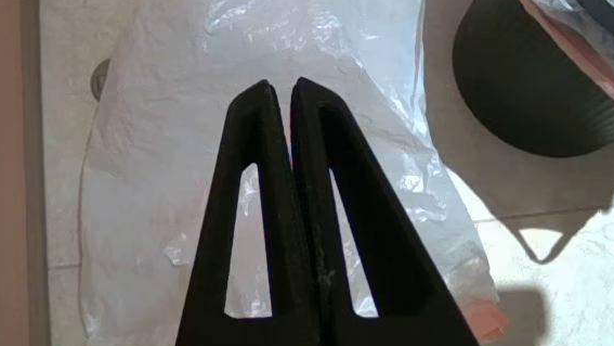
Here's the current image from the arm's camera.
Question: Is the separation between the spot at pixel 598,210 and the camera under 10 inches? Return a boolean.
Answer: false

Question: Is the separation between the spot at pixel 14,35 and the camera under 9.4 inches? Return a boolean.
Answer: false

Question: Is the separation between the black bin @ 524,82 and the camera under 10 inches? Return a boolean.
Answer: false

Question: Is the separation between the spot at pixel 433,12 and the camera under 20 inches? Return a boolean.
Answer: false

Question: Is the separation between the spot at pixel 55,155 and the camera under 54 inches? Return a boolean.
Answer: true

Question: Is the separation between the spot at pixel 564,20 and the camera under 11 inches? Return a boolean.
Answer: false

